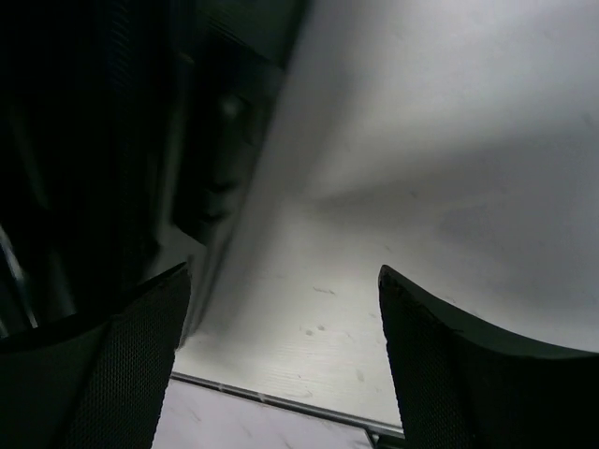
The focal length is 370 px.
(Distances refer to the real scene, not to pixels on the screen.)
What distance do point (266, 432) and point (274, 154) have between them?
0.357 metres

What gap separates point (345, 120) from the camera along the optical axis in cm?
18.3

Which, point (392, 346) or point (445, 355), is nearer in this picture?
point (445, 355)

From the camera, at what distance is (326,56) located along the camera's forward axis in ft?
0.559

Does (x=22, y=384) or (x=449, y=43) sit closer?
(x=22, y=384)

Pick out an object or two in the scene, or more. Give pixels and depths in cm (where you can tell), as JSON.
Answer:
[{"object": "dark shell", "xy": [94, 140]}, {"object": "metal strip", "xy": [281, 400], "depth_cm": 37.5}]

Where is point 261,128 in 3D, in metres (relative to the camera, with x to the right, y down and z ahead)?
(-0.021, -0.056, 0.201)

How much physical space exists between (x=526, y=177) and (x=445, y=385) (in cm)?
11.8

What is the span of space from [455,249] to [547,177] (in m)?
0.056

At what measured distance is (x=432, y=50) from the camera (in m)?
0.149

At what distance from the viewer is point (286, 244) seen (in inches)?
9.87

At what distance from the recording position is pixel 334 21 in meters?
0.161

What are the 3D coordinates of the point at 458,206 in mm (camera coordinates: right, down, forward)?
(78, -12, 179)

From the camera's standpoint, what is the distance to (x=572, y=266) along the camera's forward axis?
0.551 feet

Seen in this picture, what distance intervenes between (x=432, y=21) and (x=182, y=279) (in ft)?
0.457

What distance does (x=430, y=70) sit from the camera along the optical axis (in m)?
0.153

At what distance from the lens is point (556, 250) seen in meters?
0.168

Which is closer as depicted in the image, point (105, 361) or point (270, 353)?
point (105, 361)
